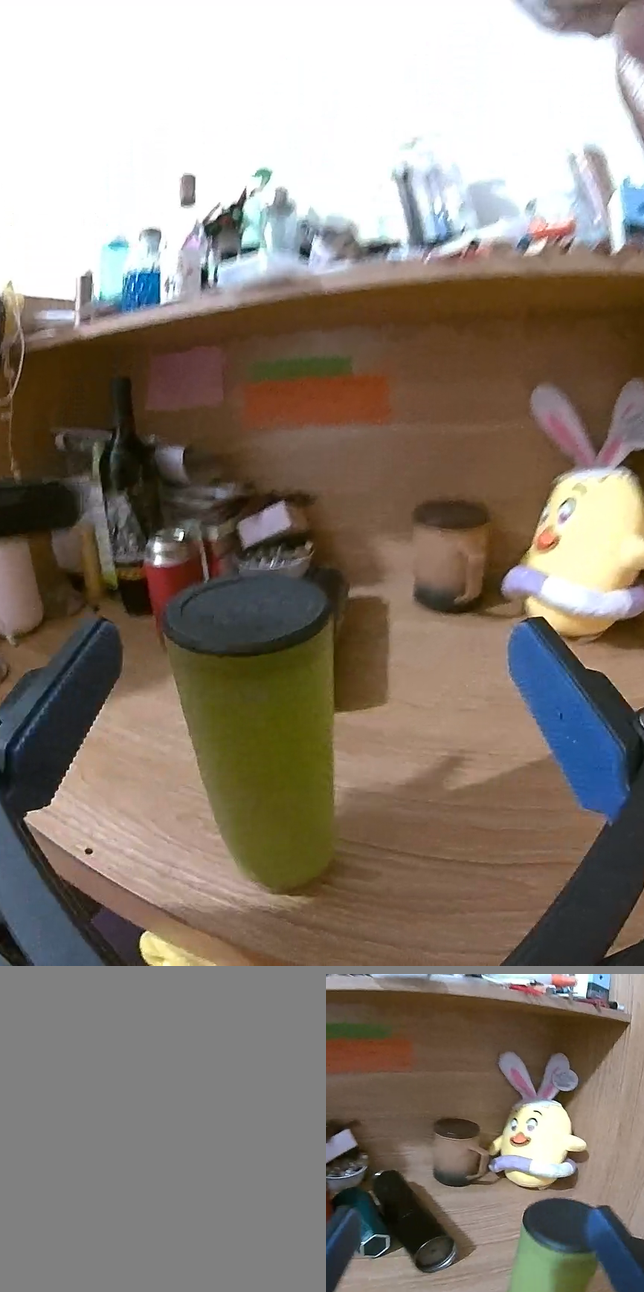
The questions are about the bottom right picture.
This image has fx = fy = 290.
Give the depth of the brown mug at [458, 1151] relative to the camera.
approx. 544 mm
Planning a pinch grasp: is the brown mug at [458, 1151] narrower than the 200 mm finger gap?
yes
Figure out whether the tall green cup at [544, 1288] or the shelf at [380, 988] is nearer the camera.
the tall green cup
